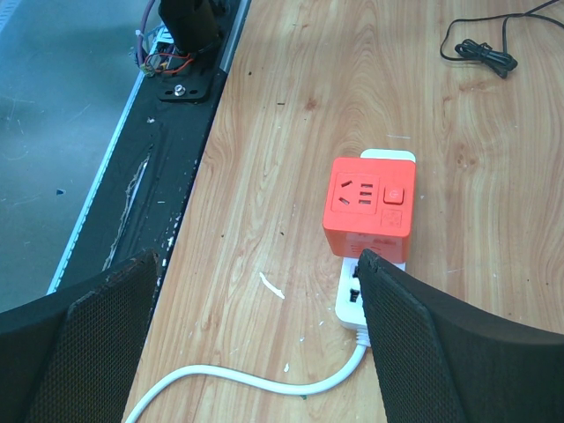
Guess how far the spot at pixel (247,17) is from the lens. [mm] 521
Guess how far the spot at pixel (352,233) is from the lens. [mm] 259
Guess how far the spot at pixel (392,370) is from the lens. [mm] 107
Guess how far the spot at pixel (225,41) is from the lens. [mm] 496
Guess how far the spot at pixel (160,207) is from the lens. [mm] 413
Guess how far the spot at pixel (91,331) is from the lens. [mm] 94
